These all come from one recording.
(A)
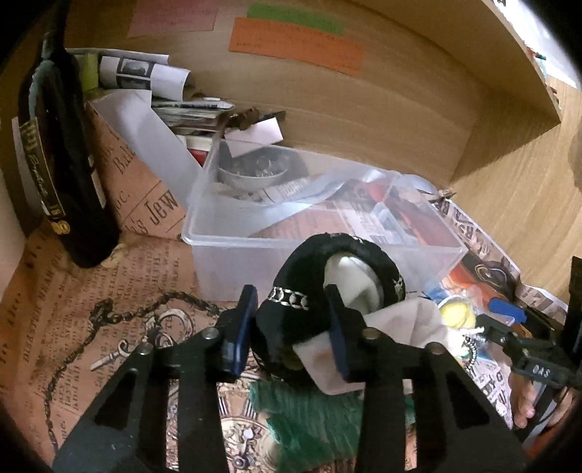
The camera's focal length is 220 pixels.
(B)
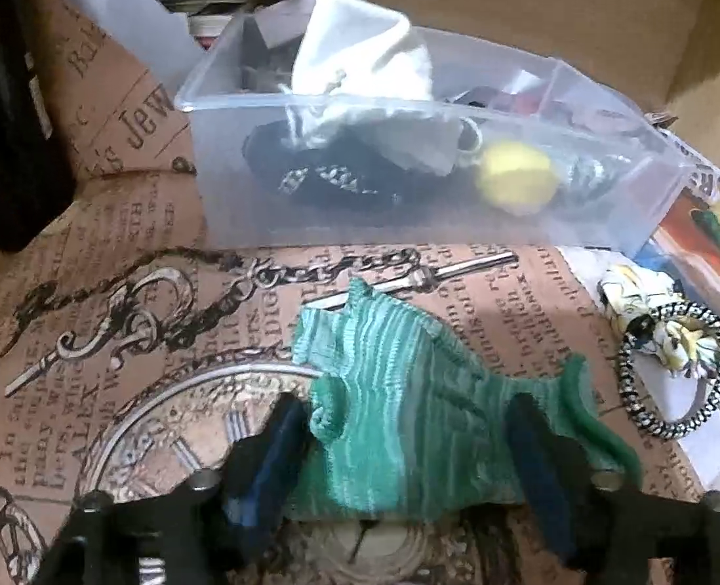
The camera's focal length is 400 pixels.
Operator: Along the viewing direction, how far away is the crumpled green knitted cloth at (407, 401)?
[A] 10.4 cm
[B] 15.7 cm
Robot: A
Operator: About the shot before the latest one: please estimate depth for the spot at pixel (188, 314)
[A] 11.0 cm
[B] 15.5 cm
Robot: B
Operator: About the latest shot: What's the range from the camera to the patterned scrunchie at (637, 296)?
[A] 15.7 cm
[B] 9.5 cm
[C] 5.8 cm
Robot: A
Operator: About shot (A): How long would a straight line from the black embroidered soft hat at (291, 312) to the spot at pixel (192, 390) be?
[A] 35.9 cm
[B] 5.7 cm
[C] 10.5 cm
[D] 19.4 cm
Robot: B
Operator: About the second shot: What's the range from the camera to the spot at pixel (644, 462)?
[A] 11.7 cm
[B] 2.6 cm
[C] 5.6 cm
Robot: A
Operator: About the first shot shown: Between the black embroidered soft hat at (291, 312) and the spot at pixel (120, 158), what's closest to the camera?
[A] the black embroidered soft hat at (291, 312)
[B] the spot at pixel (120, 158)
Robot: A
